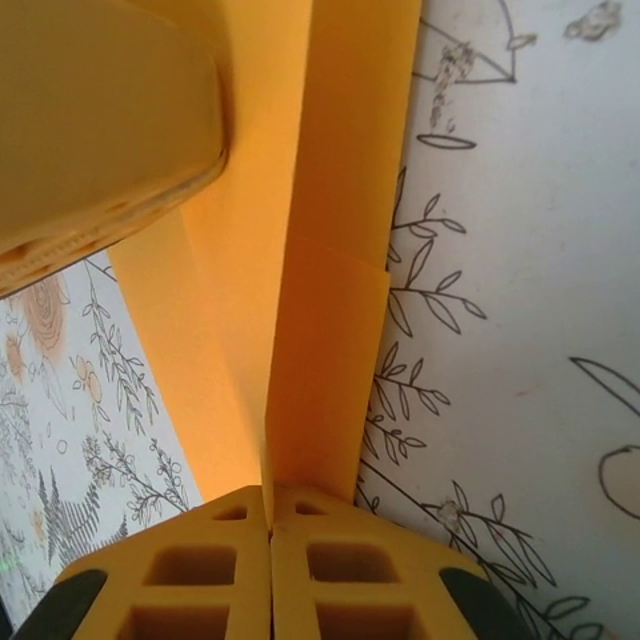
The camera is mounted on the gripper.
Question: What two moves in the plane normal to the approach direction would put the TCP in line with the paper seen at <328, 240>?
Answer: 0.7 centimetres to the right, 5.0 centimetres up

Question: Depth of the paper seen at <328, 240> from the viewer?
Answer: Approximately 7.0 centimetres

